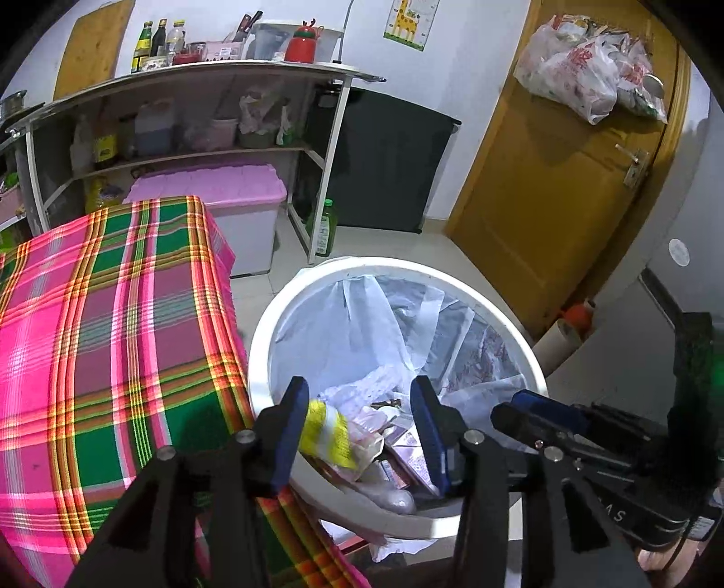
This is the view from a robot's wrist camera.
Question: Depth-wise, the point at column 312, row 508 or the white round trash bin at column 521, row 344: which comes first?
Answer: The point at column 312, row 508.

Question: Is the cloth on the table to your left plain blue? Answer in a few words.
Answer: No, it's multicolored plaid.

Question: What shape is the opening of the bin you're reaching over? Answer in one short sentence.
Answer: The bin's opening is round.

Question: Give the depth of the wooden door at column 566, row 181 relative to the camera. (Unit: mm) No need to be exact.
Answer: 808 millimeters.

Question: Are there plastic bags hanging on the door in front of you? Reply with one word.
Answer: Yes

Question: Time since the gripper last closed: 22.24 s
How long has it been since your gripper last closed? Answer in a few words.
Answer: 22.24 s

